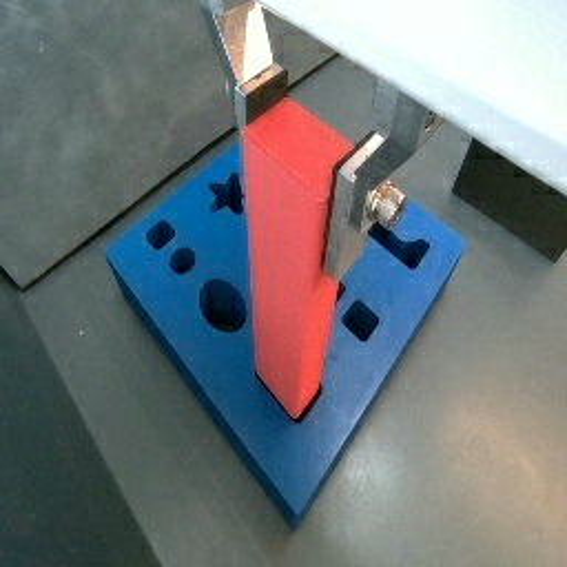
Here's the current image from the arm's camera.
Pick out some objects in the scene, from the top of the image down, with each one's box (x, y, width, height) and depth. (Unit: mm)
black block: [454, 140, 113, 121], 350 mm
blue shape sorter board: [106, 144, 357, 383], 314 mm

